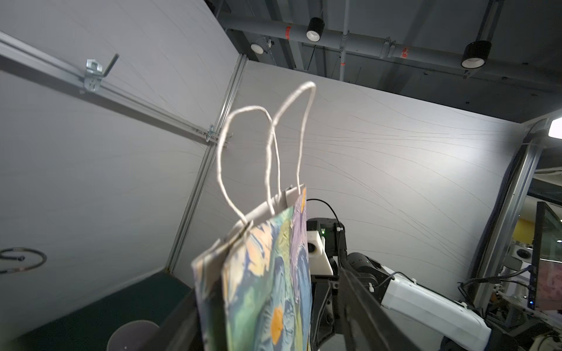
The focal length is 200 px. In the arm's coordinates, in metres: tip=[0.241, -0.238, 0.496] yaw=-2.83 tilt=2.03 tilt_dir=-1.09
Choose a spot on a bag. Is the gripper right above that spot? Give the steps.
Bag: pixel (231, 291)
Where the gripper would land: (272, 296)
Error right in the picture ≈ -0.019 m
Error up in the picture ≈ -0.024 m, ignoring height (the point only appears above the landing spot because of the viewpoint)
Picture right, in the arm's axes = (cos(yaw), sin(yaw)) = (cos(-2.83), sin(-2.83)) = (-0.952, -0.307)
Picture up, in the arm's axes = (-sin(yaw), cos(yaw)) = (0.307, -0.952)
Move = error right × picture right + error up × picture up = -0.019 × (-0.952, -0.307) + (-0.024) × (0.307, -0.952) = (0.011, 0.029) m
New position = tip + move = (0.241, -0.238) + (0.011, 0.029) = (0.252, -0.209) m
Distance to move = √(0.011² + 0.029²) = 0.031 m
Lined up (within 0.02 m)? 0.031 ≥ 0.02, so no
